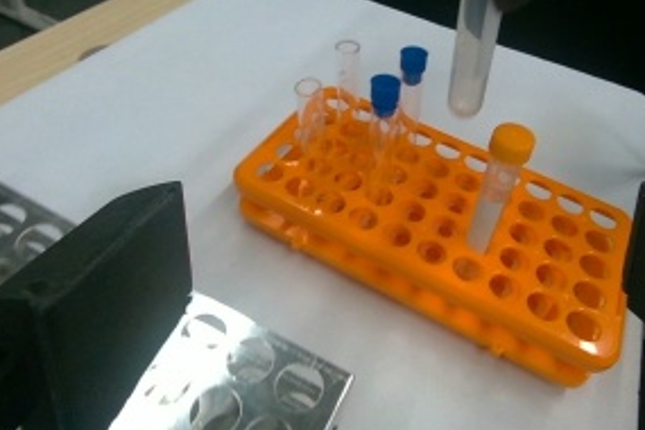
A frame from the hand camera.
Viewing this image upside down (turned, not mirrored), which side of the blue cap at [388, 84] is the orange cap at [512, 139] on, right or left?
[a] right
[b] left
b
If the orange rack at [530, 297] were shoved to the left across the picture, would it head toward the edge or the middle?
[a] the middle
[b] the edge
a
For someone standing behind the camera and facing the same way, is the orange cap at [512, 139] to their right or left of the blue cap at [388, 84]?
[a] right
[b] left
a
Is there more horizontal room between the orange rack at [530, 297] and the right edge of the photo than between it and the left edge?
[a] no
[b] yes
a
